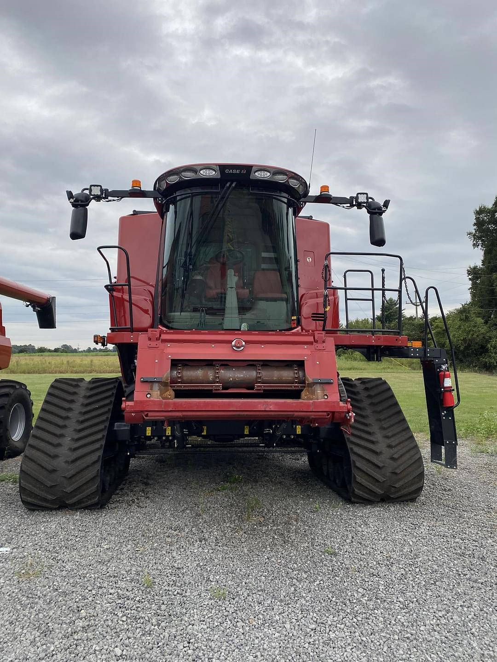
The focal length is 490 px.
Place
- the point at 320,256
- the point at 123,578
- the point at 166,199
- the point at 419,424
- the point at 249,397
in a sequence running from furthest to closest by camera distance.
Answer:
the point at 419,424, the point at 320,256, the point at 166,199, the point at 249,397, the point at 123,578

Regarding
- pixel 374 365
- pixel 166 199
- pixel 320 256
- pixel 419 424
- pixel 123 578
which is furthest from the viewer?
pixel 374 365

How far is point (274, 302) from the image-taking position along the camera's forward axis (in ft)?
16.6

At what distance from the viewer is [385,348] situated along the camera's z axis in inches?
206

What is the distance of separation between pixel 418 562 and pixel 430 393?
6.83 feet

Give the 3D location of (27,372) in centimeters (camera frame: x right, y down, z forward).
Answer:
(-1437, 268, 3209)

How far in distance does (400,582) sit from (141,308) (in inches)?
153

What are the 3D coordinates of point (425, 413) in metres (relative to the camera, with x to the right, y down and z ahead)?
(4.56, 2.14, 12.70)

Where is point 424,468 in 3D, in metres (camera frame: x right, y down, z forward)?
(2.43, 1.89, 6.80)

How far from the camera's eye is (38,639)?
8.20 ft

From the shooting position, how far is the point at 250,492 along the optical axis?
17.0 feet

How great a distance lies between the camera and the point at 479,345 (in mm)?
39469

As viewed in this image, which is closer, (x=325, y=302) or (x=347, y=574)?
(x=347, y=574)

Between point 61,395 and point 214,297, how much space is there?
6.02 ft

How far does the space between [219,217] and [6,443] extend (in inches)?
182

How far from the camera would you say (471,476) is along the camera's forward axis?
632cm

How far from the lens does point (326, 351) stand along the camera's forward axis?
4371 mm

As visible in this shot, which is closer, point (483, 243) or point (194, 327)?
point (194, 327)

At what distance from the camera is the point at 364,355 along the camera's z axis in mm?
5508

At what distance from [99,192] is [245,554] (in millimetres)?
4012

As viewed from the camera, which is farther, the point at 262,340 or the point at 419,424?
the point at 419,424

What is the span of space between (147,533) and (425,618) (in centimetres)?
221

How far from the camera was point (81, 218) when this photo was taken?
17.0 ft
